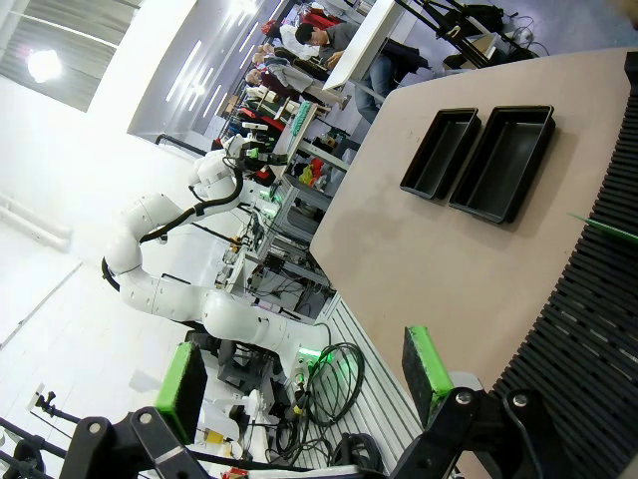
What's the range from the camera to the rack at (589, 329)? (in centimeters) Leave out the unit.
27.2

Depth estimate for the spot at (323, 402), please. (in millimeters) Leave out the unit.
974

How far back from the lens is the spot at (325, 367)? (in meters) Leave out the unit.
1.039

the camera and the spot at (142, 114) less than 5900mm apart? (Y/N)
Y

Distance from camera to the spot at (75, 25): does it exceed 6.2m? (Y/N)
N

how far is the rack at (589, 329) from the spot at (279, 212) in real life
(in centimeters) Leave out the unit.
238.8

